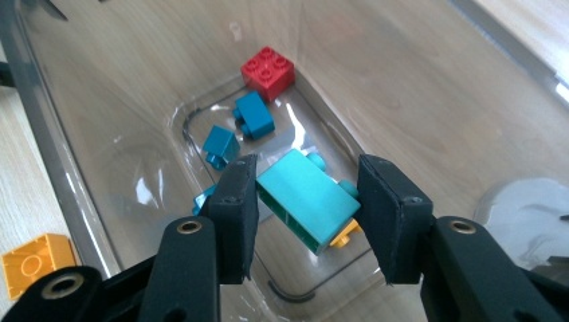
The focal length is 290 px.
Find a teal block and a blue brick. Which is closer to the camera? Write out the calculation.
Teal block: pixel (314, 207), depth ≈ 9.1 cm
Blue brick: pixel (251, 113), depth ≈ 22.2 cm
Comparison: 9.1 < 22.2
Answer: teal block
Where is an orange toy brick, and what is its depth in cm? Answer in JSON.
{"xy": [42, 256], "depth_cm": 19.5}
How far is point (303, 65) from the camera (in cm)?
25.8
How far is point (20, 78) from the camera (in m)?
0.110
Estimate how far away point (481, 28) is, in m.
0.267
